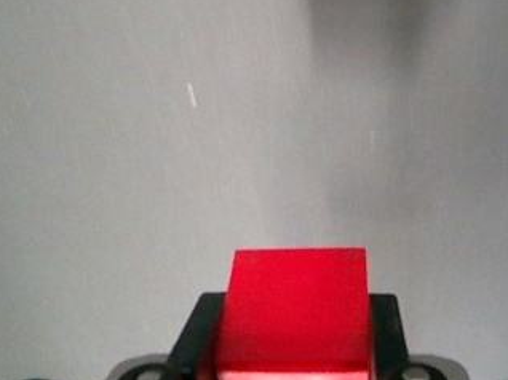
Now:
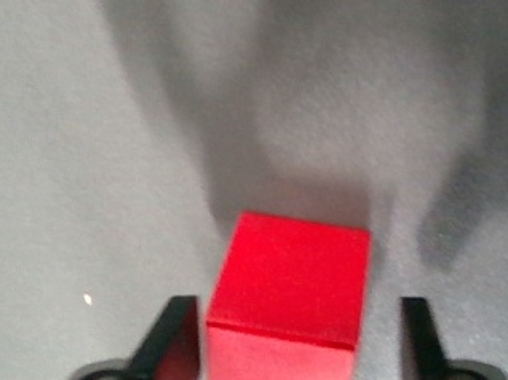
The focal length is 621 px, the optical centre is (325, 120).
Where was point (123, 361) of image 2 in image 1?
on the gripper
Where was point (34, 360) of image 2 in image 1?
out of view
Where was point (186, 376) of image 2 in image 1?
on the gripper
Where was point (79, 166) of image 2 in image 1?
out of view
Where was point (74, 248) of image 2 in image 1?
out of view
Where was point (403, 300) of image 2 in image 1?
on the gripper
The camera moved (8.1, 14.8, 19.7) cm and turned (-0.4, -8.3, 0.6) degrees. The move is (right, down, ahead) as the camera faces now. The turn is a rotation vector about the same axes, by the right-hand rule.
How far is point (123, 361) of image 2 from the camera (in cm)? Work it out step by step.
In image 1: it moves with the camera, so can't triangulate
Depth ≈ 12.7 cm
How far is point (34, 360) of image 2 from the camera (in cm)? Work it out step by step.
In image 1: out of view, so can't triangulate
Depth ≈ 21.3 cm
